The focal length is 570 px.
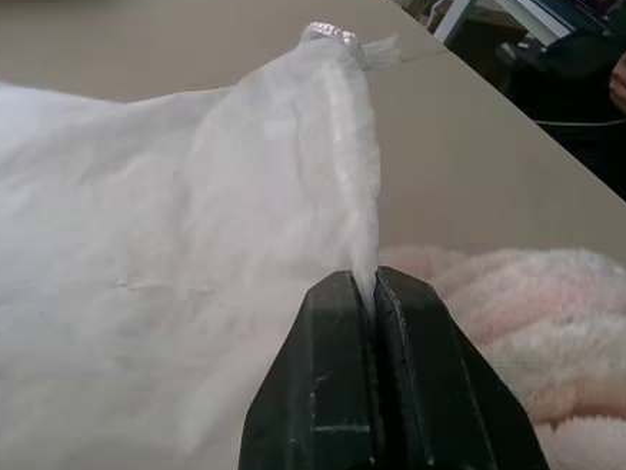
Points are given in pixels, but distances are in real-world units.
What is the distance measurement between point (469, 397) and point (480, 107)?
51.7cm

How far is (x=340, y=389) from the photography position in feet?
0.206

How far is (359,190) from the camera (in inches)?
4.08

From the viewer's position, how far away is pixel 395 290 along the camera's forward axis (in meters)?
0.082

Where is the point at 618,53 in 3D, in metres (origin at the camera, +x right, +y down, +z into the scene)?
(0.502, -0.299, 0.936)

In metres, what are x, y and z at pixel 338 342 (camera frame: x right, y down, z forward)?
(0.003, 0.013, 0.069)

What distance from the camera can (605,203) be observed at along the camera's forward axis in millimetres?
527

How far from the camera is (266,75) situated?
13.8 cm

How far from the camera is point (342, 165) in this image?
11.0cm

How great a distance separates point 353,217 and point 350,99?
0.028 m

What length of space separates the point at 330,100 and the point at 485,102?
1.593 ft

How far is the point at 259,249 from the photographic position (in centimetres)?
11.9

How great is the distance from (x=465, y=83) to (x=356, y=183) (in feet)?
1.664

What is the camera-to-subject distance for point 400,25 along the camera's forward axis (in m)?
0.600

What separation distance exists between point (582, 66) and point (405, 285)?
1.019 metres

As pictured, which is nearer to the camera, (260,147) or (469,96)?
(260,147)

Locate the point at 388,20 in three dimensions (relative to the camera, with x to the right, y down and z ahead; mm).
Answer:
(76, -219, 585)

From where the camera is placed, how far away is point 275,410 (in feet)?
0.208
